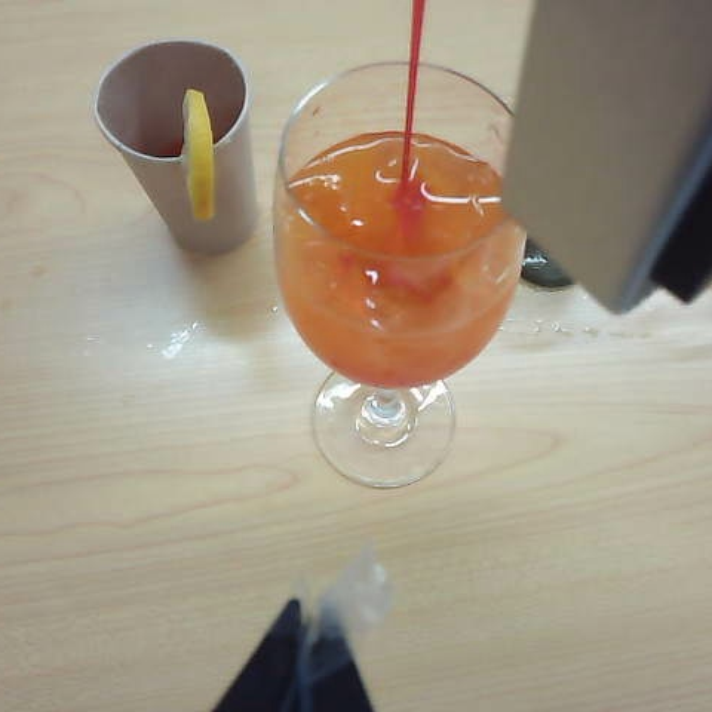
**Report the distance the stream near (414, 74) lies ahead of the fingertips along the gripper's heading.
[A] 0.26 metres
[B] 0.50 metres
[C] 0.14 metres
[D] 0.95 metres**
[C] 0.14 metres

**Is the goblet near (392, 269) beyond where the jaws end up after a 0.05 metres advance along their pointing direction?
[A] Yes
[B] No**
[A] Yes

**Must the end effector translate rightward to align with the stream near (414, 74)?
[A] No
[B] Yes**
[B] Yes

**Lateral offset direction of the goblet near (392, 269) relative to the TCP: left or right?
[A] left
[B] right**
[B] right

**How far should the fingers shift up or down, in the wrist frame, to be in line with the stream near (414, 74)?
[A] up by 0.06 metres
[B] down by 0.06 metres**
[A] up by 0.06 metres

